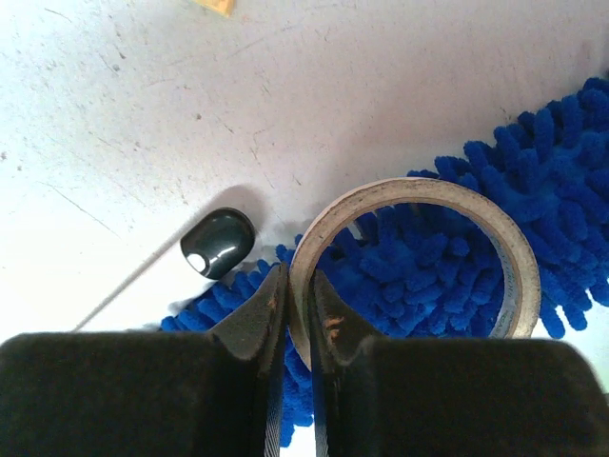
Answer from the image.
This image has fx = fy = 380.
The dark rounded cap at [223, 238] measures 4 cm across.
In the depth comparison of the dark rounded cap at [223, 238] and the tan tape roll at [519, 313], the closer one is the tan tape roll.
The distance between the lens and the fluffy blue duster at [420, 271] is 16 cm.
